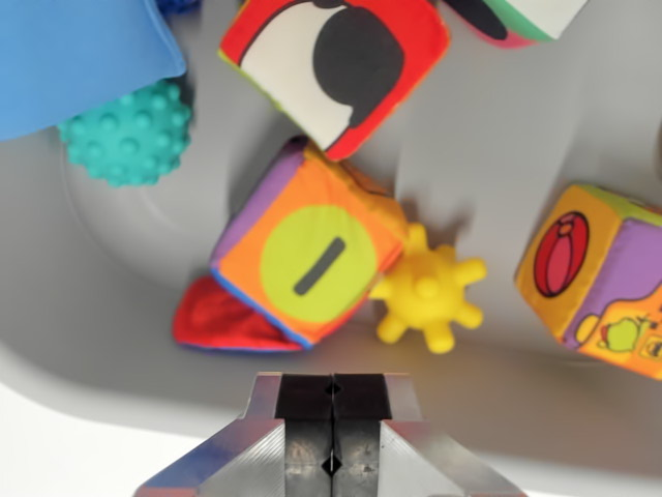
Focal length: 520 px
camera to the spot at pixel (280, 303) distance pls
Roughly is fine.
~28 centimetres.
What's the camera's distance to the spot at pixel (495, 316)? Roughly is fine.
~36 centimetres.
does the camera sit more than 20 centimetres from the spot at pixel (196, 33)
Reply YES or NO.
YES.
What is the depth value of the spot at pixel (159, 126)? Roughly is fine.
~27 centimetres.
